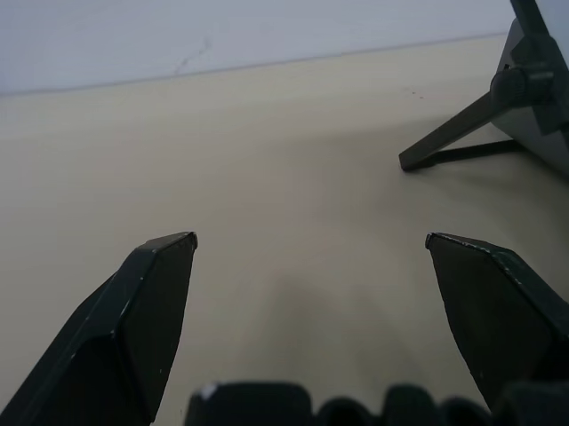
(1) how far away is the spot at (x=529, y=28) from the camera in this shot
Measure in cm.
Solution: 11
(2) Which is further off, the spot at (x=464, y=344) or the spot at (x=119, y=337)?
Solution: spot at (x=464, y=344)
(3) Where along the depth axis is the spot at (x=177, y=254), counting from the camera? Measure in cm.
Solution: 9
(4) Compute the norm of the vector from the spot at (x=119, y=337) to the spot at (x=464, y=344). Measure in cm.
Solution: 7
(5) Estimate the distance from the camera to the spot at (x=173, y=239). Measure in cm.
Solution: 9
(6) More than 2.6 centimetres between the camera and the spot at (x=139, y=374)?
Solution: yep
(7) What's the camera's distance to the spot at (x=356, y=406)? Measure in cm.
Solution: 6
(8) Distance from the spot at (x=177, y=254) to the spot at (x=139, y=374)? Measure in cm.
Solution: 3
